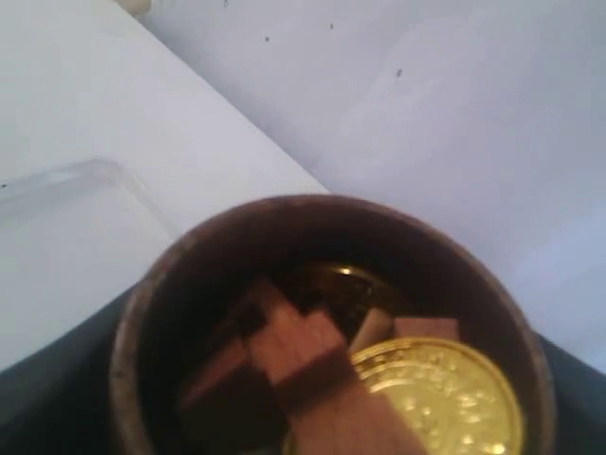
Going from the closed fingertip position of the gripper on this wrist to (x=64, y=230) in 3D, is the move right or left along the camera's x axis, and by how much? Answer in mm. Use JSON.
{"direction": "left", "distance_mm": 195}

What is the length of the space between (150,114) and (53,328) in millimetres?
290

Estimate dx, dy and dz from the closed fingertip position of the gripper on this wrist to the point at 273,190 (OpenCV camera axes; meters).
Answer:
(-0.036, -0.054, 0.432)

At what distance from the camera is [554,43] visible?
468mm

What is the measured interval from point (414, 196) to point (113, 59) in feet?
1.37

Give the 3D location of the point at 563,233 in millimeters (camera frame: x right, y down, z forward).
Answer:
(298, 31, 538)

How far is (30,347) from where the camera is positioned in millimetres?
309

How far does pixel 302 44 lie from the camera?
1.932 feet

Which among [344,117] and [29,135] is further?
[344,117]

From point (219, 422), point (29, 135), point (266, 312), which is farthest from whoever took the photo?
point (29, 135)

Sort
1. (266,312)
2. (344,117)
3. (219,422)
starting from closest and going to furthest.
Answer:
(219,422)
(266,312)
(344,117)

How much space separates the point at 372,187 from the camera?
0.63 metres

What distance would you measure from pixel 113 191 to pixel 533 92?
0.43m

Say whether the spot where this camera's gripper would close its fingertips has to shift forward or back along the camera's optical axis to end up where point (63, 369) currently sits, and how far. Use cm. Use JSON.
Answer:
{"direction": "back", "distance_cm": 5.2}

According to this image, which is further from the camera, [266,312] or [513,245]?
[513,245]

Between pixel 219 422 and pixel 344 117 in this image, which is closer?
pixel 219 422

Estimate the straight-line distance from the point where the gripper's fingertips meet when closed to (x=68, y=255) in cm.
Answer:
31.0

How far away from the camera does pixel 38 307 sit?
330mm

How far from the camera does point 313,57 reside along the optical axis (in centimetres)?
58.9

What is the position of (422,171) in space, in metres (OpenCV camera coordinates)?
(0.151, -0.045, 0.584)

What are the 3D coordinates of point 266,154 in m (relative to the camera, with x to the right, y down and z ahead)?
(-0.046, -0.066, 0.598)

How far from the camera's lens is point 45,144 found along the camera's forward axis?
44.1cm

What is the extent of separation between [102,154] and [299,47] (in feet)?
0.91

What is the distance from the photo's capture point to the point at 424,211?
60.6 centimetres

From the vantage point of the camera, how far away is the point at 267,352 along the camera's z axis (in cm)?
8.3

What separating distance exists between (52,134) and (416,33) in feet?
1.29

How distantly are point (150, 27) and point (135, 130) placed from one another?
0.25 metres
